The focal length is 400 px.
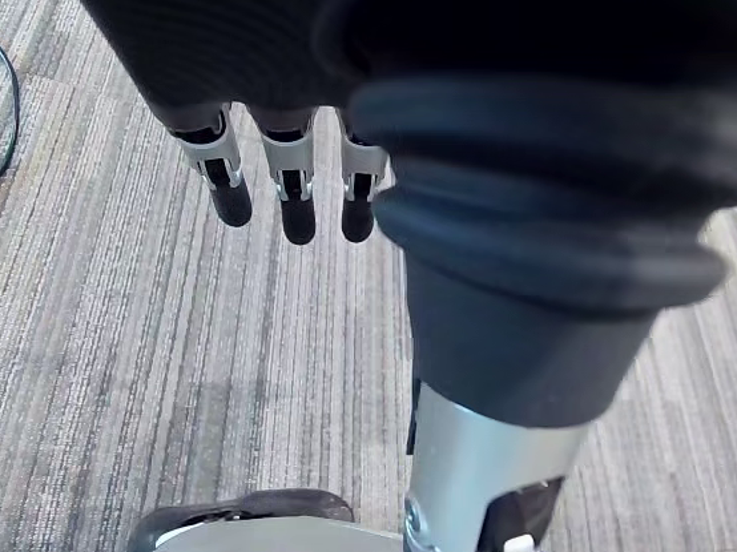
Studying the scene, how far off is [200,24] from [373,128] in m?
0.032

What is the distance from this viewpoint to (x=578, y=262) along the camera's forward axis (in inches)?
1.87

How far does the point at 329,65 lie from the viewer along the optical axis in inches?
2.55

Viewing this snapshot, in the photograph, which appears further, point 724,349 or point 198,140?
point 724,349

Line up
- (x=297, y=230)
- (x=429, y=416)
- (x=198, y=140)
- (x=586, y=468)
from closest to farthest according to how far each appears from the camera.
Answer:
(x=429, y=416)
(x=198, y=140)
(x=297, y=230)
(x=586, y=468)

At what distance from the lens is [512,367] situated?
2.19 inches

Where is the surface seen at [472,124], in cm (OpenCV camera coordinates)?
(1.3, -1.8, 4.9)

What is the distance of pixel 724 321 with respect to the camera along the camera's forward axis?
2.018 ft

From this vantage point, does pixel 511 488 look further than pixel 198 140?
No

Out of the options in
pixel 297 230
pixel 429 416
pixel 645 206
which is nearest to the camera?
pixel 645 206

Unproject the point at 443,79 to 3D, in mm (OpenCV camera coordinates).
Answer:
(9, -25, 51)

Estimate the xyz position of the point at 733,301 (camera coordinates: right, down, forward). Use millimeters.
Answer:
(592, 41, 640)

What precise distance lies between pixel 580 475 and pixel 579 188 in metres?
0.516

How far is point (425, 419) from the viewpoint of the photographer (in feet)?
0.233

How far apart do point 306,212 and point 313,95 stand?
11.6 cm

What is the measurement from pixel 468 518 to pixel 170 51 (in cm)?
9.8

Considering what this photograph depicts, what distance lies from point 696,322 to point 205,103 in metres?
0.735

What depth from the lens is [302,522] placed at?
0.277 meters

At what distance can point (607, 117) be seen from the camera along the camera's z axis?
0.143ft

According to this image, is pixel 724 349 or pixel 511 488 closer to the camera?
pixel 511 488

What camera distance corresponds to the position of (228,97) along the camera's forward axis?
84 millimetres

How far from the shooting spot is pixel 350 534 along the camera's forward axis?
0.262 metres

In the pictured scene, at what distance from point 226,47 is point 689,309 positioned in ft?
2.422
